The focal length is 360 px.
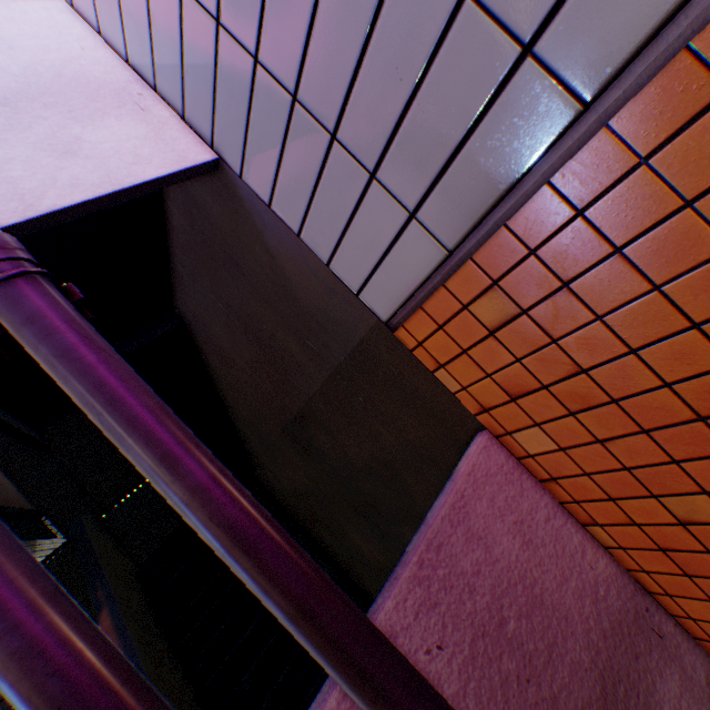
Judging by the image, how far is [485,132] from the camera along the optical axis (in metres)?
1.34

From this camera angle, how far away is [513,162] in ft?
4.41

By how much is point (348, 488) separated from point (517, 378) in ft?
10.8

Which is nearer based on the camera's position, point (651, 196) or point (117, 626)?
point (651, 196)

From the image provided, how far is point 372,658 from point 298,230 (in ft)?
7.19

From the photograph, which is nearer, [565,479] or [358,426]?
[565,479]

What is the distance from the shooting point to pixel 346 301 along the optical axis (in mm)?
2434

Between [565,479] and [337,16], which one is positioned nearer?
[337,16]

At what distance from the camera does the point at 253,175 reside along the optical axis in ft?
7.51

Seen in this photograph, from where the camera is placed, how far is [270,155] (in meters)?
2.10

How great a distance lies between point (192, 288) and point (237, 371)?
120 cm

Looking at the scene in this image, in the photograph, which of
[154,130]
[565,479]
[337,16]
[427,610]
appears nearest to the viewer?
[337,16]

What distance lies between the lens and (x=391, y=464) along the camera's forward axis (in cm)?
346

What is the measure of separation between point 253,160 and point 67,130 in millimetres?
1039

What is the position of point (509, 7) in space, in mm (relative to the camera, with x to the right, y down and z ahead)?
(482, -1084, 1106)

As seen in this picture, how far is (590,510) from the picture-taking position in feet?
7.07

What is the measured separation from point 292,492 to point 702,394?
6.43 meters

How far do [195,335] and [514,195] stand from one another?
450 centimetres

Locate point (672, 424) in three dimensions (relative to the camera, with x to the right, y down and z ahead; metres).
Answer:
(1.38, 0.30, 1.54)

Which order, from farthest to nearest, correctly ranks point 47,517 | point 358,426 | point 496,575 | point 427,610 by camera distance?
point 47,517, point 358,426, point 496,575, point 427,610

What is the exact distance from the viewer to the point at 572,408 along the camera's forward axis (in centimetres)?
181

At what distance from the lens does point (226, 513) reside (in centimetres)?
118

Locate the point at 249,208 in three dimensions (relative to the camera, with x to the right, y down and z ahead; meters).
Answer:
(-0.75, -1.04, 2.51)
